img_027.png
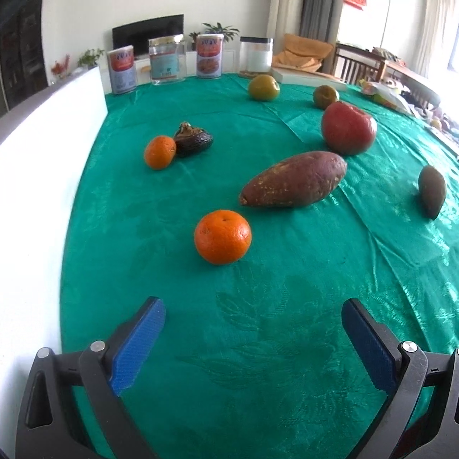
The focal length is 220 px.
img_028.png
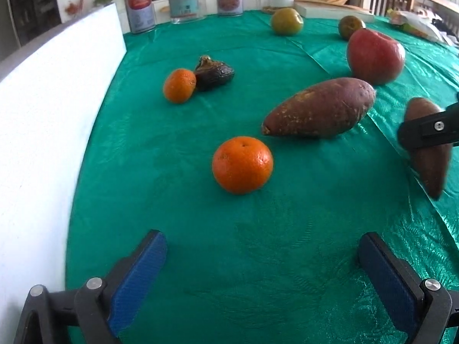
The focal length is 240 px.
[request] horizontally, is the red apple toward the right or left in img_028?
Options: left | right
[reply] right
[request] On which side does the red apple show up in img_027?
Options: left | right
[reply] right
